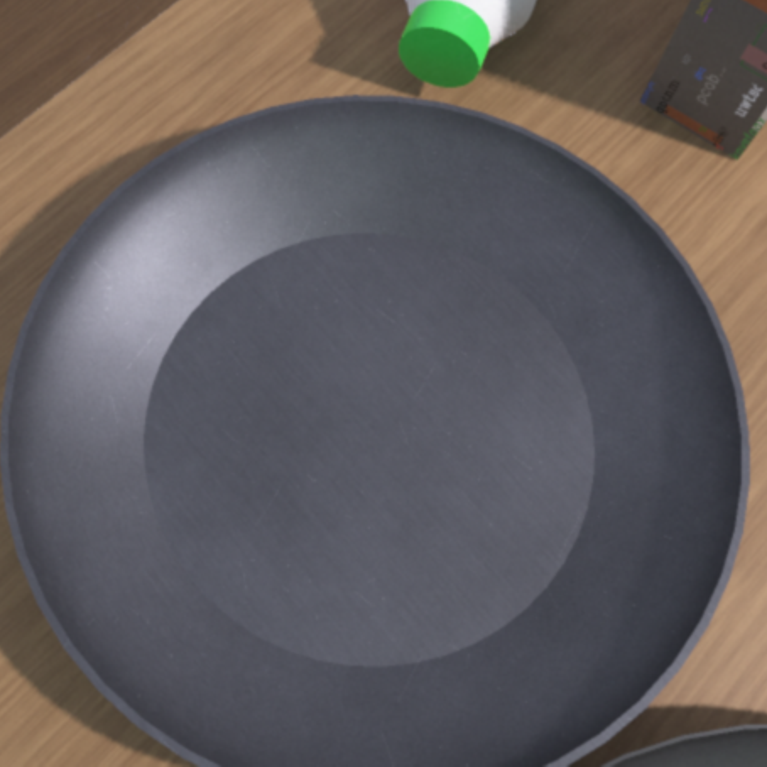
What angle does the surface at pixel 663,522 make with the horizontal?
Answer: approximately 36°
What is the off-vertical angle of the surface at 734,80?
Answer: approximately 0°
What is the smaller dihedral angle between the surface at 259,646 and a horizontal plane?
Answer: approximately 27°
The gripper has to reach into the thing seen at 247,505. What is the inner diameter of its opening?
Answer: approximately 9 inches
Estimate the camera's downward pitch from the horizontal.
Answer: approximately 70°
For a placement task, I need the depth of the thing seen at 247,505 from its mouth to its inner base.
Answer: approximately 1 inch
